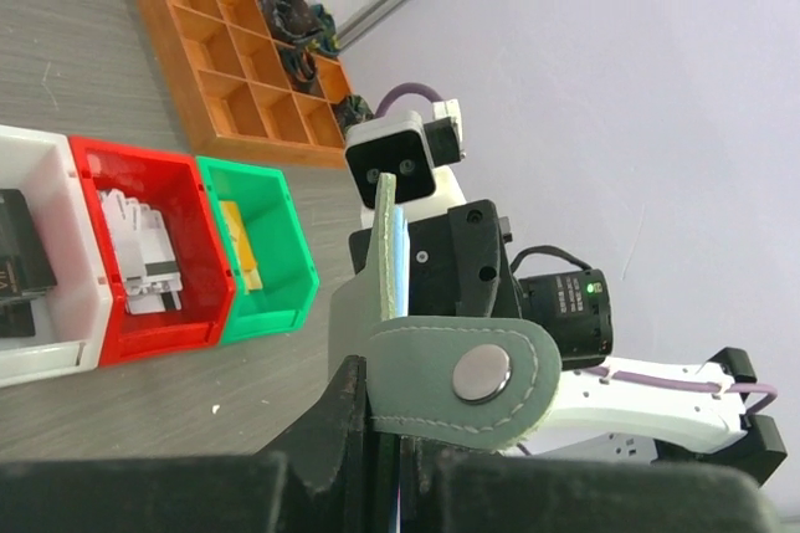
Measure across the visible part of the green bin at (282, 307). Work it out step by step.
Actual size: about 18.3 cm
Edge pixels: (250, 165), (272, 333)
Size in the image = sqrt((272 - 250)^2 + (333 - 165)^2) = 169 px
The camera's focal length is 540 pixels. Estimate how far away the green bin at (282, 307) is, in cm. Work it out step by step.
Depth = focal length * actual size / size in the image = 540 * 18.3 / 169 = 58.5 cm
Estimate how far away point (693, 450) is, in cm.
43.7
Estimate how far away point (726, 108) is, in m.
0.733
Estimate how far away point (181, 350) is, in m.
0.490
